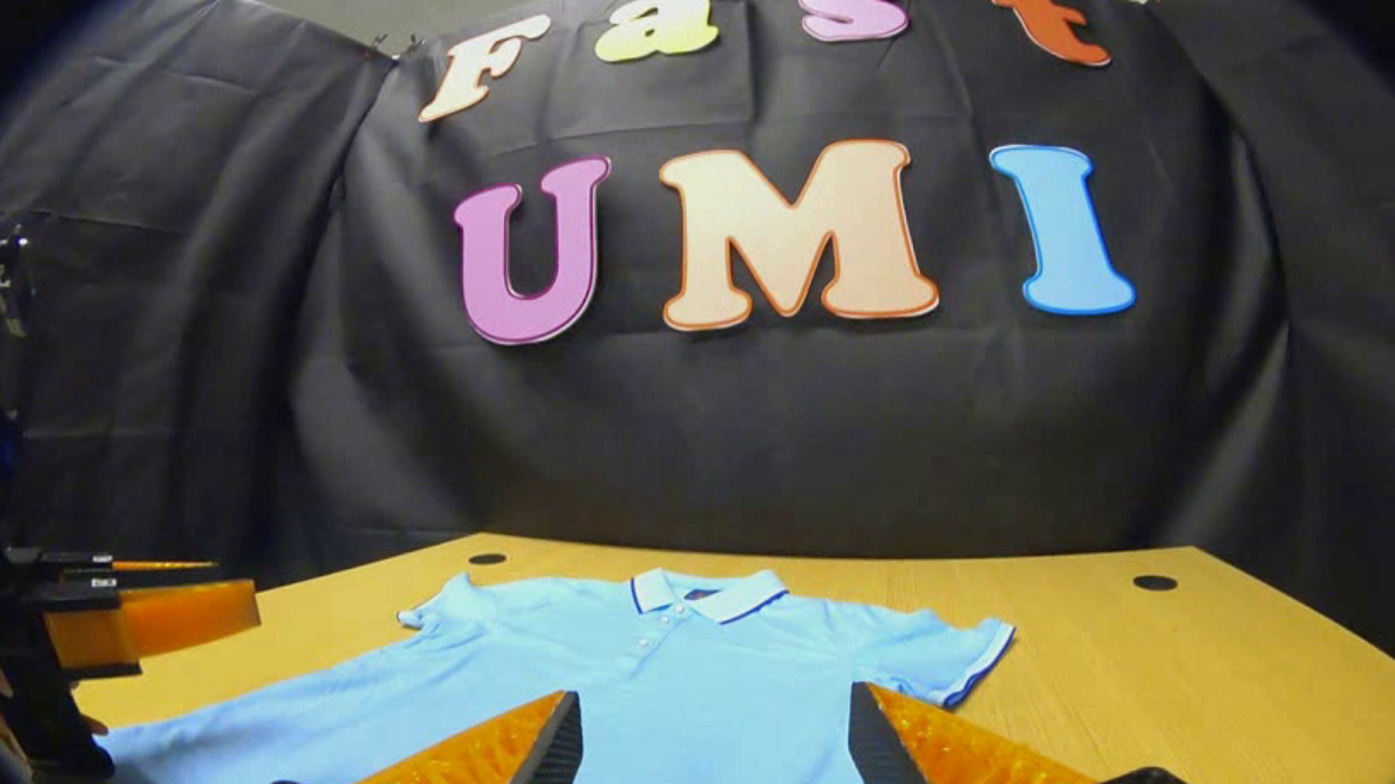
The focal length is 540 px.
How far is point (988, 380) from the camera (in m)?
0.616
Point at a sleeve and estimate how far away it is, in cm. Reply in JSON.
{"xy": [922, 657], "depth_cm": 37.4}
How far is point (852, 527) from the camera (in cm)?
69.4
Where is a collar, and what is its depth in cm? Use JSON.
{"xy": [740, 597], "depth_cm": 52.9}
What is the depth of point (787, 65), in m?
0.660
